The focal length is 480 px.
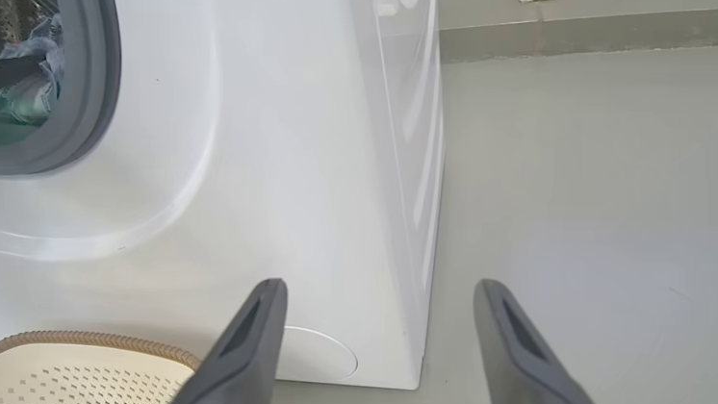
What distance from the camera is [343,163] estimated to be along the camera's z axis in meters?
0.267

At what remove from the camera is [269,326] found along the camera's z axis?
0.086 m

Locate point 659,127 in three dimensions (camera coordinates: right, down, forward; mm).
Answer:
(459, -113, 711)

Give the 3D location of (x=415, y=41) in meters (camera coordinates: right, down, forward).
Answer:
(0.047, -0.132, 0.395)

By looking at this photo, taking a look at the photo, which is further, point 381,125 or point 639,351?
point 639,351

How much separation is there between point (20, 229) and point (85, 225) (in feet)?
0.233

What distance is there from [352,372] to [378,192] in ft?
0.731

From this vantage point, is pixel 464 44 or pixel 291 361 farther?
pixel 464 44

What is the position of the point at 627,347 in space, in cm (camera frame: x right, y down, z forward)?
(26.7, 14.6, 45.8)

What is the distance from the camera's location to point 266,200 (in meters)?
0.299

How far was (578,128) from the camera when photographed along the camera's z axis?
743 mm

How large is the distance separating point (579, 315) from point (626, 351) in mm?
55

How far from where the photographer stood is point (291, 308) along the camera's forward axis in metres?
0.377

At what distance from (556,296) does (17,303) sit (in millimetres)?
561

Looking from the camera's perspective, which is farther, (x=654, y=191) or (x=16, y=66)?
(x=654, y=191)

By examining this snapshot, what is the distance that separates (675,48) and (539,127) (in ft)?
1.194

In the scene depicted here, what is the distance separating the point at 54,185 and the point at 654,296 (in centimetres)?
57.7

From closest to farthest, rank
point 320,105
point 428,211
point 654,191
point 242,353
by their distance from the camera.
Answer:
point 242,353
point 320,105
point 428,211
point 654,191

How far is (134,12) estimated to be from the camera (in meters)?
0.247

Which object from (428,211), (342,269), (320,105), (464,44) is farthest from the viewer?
(464,44)

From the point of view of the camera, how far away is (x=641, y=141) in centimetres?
69.4

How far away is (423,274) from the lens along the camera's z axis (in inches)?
18.42

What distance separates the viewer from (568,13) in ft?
2.930
